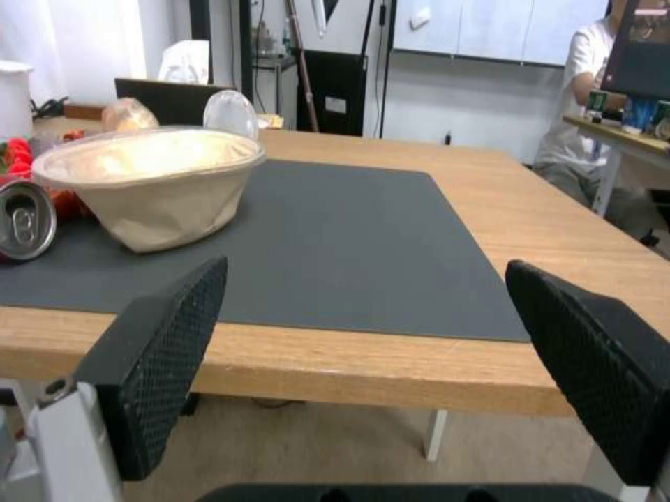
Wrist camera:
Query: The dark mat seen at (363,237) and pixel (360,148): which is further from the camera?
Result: That would be pixel (360,148).
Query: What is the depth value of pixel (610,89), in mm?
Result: Somewhere near 1095 mm.
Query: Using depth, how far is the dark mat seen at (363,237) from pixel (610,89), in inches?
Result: 47.3 in or so.
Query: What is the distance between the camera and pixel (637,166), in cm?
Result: I'd estimate 112.0 cm.
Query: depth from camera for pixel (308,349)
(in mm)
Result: Estimated at 228 mm.
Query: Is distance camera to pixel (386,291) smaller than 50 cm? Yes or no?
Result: yes
